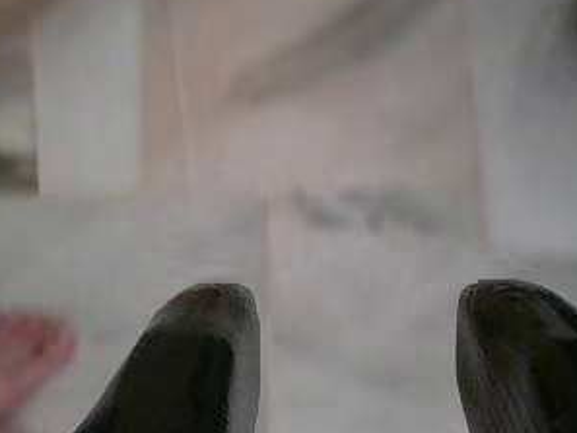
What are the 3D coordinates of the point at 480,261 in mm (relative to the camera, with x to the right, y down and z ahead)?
(168, 38, 688)

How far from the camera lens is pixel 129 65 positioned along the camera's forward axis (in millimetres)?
804

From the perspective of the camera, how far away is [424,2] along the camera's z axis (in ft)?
2.564

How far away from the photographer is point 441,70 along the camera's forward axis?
755 mm

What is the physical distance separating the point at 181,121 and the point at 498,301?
703mm

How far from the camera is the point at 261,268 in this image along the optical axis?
0.712m

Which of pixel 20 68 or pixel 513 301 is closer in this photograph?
pixel 513 301

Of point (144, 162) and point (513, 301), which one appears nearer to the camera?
point (513, 301)

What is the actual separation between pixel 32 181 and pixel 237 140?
216mm

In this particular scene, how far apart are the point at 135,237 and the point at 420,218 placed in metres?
0.268

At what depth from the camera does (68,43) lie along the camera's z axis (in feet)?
2.703

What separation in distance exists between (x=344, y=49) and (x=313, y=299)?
251 millimetres

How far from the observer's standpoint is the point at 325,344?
0.687m

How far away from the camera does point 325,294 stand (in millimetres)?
697

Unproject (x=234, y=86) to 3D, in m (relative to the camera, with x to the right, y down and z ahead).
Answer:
(-0.053, -0.127, 0.778)

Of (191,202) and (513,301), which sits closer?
(513,301)

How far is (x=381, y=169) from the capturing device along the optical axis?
2.383ft

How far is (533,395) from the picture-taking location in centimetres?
7.1

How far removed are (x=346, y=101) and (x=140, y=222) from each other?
227mm

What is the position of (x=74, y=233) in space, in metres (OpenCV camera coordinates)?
(-0.208, 0.017, 0.770)
